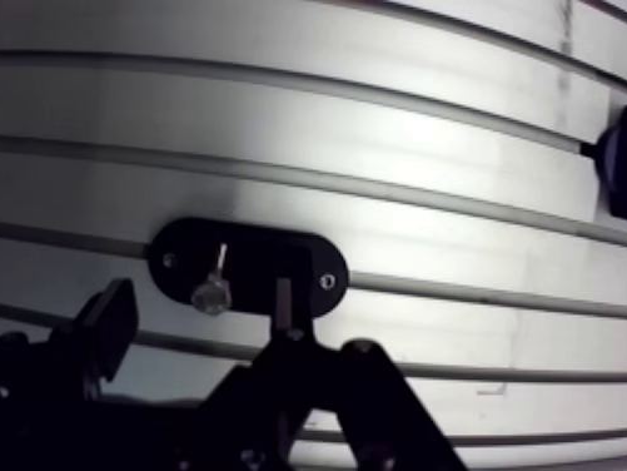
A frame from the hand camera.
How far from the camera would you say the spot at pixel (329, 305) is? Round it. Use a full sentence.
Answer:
Measured from the camera, the spot at pixel (329, 305) is 25 cm away.
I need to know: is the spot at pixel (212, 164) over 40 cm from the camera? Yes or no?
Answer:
No.
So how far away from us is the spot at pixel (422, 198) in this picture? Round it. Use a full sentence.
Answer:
The distance from the camera to the spot at pixel (422, 198) is 26 cm.
